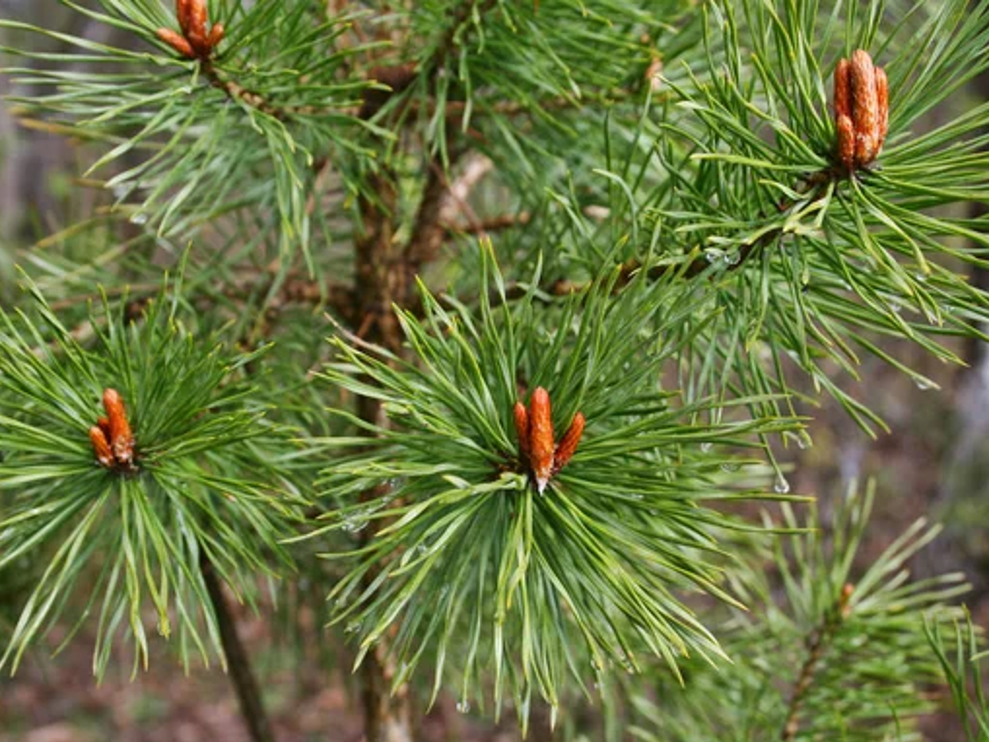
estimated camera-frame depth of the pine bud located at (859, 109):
297 millimetres
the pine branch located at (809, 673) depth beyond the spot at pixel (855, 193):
137 millimetres
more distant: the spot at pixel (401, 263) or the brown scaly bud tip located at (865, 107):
The spot at pixel (401, 263)
